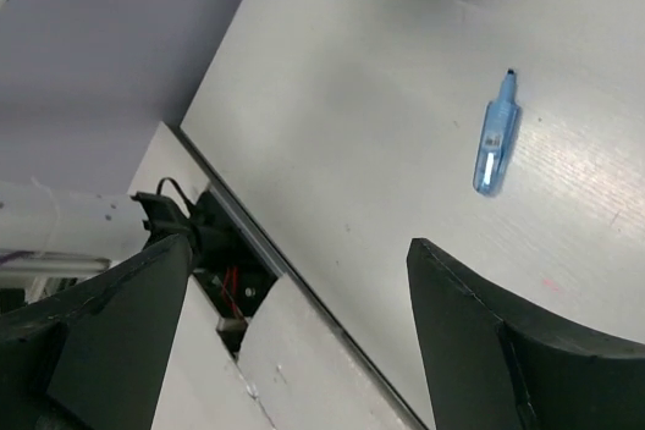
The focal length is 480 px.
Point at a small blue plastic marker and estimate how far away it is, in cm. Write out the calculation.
Location: (501, 110)
Opposite edges: (485, 195), (510, 70)
Apparent span = √((510 − 485)² + (195 − 70)²) = 127 px
Real span ≈ 11.4 cm
Distance from the camera = focal length × real span / apparent span = 480 × 11.4 / 127 = 43.1 cm
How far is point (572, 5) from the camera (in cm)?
40.6
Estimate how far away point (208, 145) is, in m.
0.73
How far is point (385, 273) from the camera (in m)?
0.49
